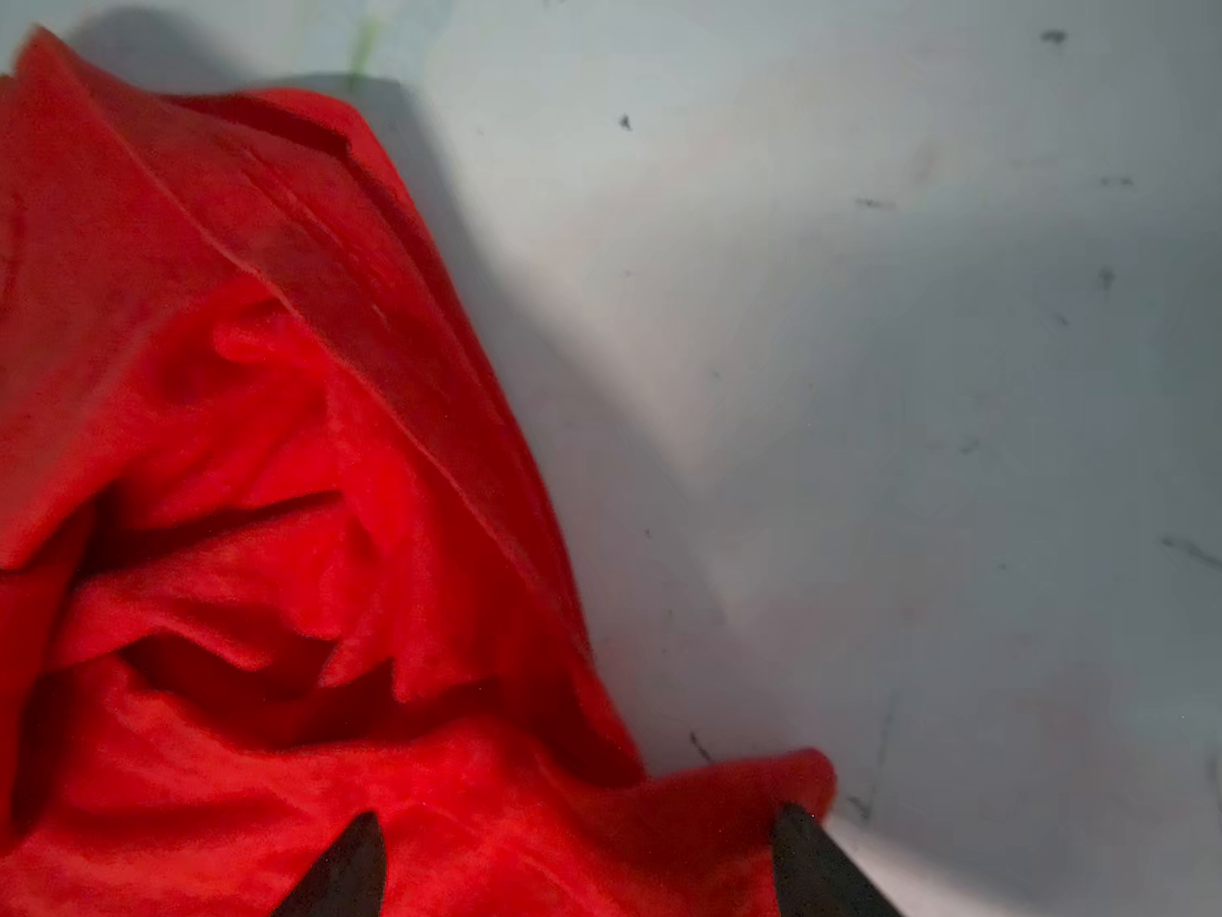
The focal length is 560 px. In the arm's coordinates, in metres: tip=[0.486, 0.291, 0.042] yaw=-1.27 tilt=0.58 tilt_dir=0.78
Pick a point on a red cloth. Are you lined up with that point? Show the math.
Red cloth: pixel (196, 583)
Going straight down, the gripper lands at: (579, 802)
Error right in the picture ≈ -0.092 m
Error up in the picture ≈ 0.035 m
Picture right, in the arm's axes = (cos(yaw), sin(yaw)) = (cos(-1.27), sin(-1.27)) = (0.296, -0.955)
Picture up, in the arm's axes = (-sin(yaw), cos(yaw)) = (0.955, 0.296)
Move = error right × picture right + error up × picture up = -0.092 × (0.296, -0.955) + 0.035 × (0.955, 0.296) = (0.006, 0.098) m
Goal = tip + move = (0.486, 0.291) + (0.006, 0.098) = (0.492, 0.389) m
Length of the move = √(0.006² + 0.098²) = 0.098 m
Lined up (within 0.02 m)? 0.098 ≥ 0.02, so no
